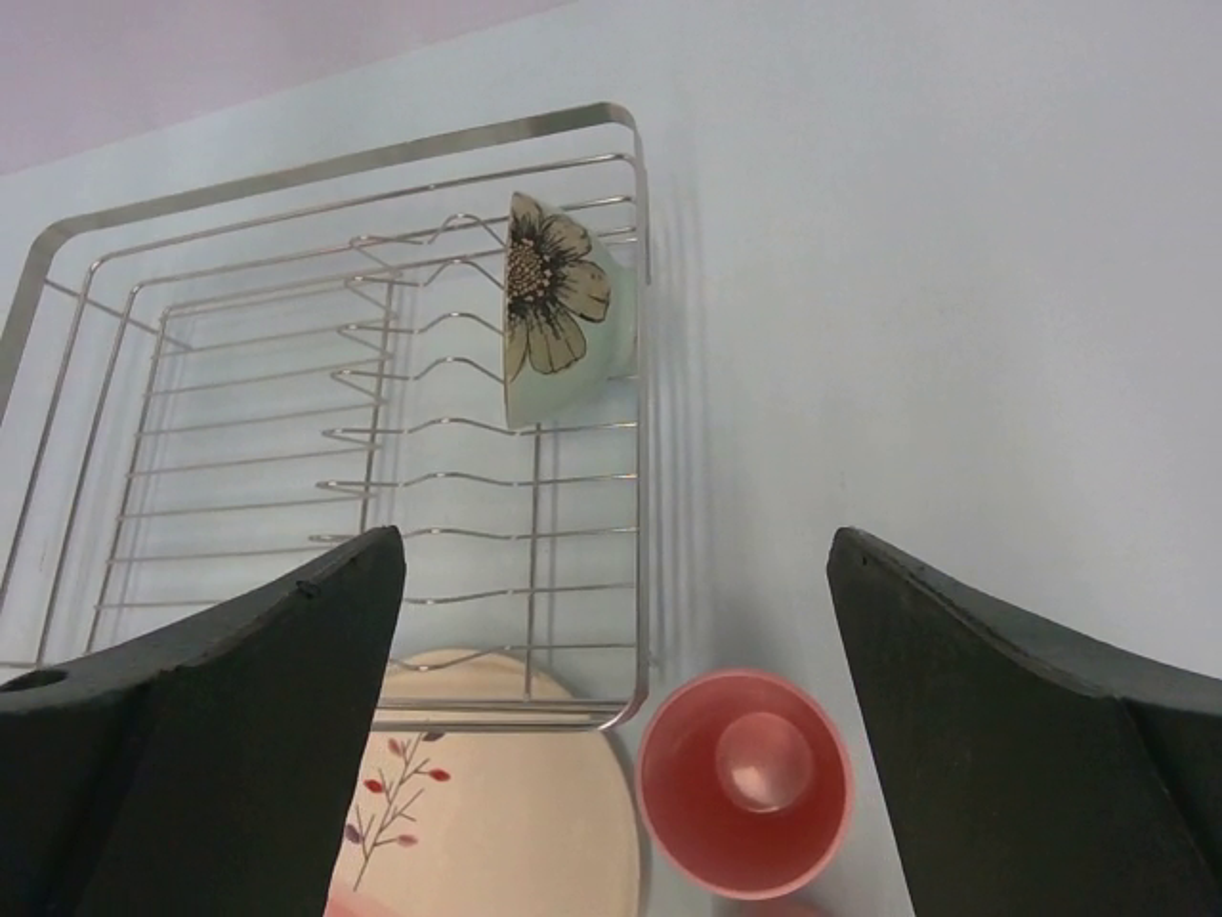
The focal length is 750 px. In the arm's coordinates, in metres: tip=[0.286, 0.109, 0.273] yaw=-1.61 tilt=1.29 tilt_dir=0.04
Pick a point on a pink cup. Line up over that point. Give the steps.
Pink cup: pixel (745, 774)
Spot straight below the gripper: (761, 661)
Gap right in the picture ≈ -0.011 m
Gap up in the picture ≈ -0.053 m
Picture right, in the arm's axes = (cos(yaw), sin(yaw)) = (cos(-1.61), sin(-1.61)) = (-0.039, -0.999)
Picture up, in the arm's axes = (-sin(yaw), cos(yaw)) = (0.999, -0.039)
Move = gap right × picture right + gap up × picture up = -0.011 × (-0.039, -0.999) + (-0.053) × (0.999, -0.039) = (-0.053, 0.013) m
New position = tip + move = (0.286, 0.109) + (-0.053, 0.013) = (0.233, 0.122) m
Distance to move = √((-0.053)² + 0.013²) = 0.055 m
Lined up before moving (within 0.02 m)? 0.055 ≥ 0.02, so no
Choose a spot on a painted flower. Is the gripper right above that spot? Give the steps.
Painted flower: pixel (558, 287)
Spot straight below the gripper: (761, 661)
Gap right in the picture ≈ -0.063 m
Gap up in the picture ≈ 0.153 m
Picture right, in the arm's axes = (cos(yaw), sin(yaw)) = (cos(-1.61), sin(-1.61)) = (-0.039, -0.999)
Picture up, in the arm's axes = (-sin(yaw), cos(yaw)) = (0.999, -0.039)
Move = gap right × picture right + gap up × picture up = -0.063 × (-0.039, -0.999) + 0.153 × (0.999, -0.039) = (0.155, 0.057) m
New position = tip + move = (0.286, 0.109) + (0.155, 0.057) = (0.441, 0.166) m
Distance to move = √(0.155² + 0.057²) = 0.165 m
Lined up (within 0.02 m)? 0.165 ≥ 0.02, so no
